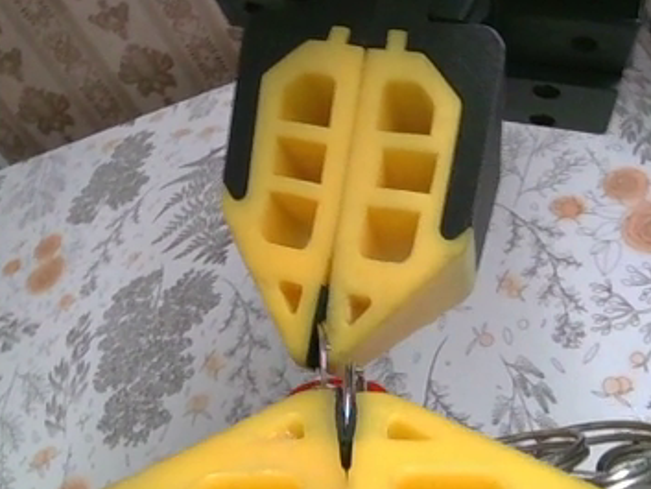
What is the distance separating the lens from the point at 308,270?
0.14m

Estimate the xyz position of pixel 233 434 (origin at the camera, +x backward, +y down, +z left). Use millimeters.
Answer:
(-82, 21, 10)

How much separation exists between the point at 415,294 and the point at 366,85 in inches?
1.58

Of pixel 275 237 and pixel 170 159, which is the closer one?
pixel 275 237

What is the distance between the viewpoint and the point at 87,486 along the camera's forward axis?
0.47 meters

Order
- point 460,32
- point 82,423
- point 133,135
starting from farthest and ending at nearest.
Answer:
point 133,135 > point 82,423 > point 460,32

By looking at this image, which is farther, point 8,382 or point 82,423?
point 8,382

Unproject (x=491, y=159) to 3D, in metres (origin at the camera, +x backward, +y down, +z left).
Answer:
(-0.138, -0.017, -0.032)

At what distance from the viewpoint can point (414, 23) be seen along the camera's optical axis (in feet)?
0.43

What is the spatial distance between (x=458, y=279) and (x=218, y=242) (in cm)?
44.7

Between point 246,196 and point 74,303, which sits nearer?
point 246,196

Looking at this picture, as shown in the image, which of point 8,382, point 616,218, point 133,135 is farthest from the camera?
point 133,135

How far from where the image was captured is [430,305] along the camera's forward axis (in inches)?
5.77

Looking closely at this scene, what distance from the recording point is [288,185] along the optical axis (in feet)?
0.46

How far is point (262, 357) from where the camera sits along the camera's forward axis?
0.48 meters

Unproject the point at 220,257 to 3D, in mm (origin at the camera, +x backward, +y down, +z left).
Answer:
(-564, 9, 82)

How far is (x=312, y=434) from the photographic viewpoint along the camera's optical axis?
0.08 meters

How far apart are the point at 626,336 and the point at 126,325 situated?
0.35 metres

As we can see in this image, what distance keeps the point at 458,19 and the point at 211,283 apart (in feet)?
1.44

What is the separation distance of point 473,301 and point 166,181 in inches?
13.52

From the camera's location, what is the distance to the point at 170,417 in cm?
47.6

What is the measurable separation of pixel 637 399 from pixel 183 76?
2.005 ft

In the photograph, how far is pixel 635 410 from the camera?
358mm
